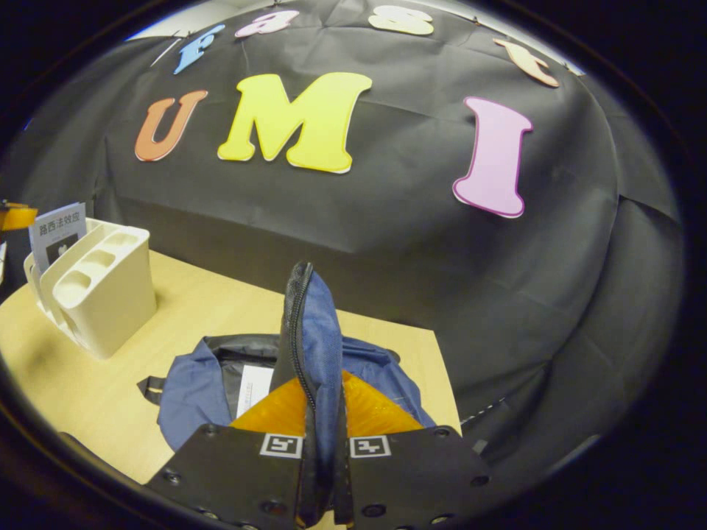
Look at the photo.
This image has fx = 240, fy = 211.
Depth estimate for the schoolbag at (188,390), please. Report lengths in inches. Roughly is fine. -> 10
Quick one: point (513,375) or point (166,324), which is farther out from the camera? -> point (513,375)
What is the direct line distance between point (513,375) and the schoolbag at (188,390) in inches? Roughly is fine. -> 31
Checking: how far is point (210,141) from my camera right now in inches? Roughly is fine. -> 19
